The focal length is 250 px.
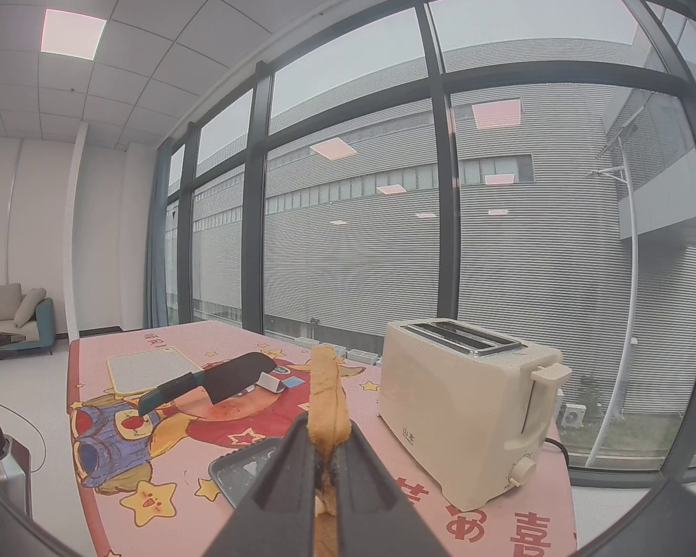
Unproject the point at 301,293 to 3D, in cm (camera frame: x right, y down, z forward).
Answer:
(-32.5, 10.6, 173.6)

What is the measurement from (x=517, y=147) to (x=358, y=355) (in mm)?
1381

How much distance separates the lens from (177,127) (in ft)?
8.440

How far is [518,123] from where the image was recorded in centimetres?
95.1

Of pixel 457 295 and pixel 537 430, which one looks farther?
pixel 457 295

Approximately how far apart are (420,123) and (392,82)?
376 millimetres

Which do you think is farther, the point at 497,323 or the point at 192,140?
the point at 192,140

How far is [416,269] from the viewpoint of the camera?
1.286 meters

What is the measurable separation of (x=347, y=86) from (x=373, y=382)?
6.018 ft

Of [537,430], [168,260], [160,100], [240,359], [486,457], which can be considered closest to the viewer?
[486,457]

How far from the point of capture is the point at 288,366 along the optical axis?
57.1 centimetres

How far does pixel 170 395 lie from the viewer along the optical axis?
0.302 metres

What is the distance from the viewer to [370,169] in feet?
4.687

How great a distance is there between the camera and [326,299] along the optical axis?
1618mm

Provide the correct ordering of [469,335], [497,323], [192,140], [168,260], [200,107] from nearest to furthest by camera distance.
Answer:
[469,335], [497,323], [200,107], [192,140], [168,260]

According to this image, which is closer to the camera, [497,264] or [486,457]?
[486,457]

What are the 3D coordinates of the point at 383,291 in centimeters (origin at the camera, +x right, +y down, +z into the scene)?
(19.8, 7.1, 139.7)

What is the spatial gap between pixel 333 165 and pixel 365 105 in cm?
43.5

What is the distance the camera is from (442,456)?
0.220m

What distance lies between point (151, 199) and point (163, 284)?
1.262m

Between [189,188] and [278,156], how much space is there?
1.597 meters

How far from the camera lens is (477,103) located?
3.446 feet

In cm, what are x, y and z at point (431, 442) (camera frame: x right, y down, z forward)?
(9.6, 18.1, 23.9)
